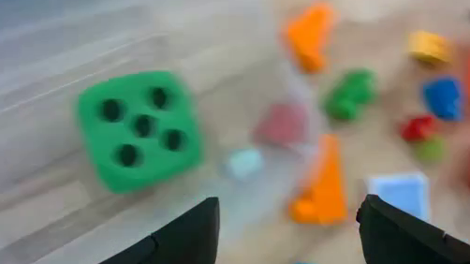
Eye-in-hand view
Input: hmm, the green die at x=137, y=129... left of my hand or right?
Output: left
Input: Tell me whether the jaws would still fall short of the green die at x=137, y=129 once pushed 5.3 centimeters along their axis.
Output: Yes
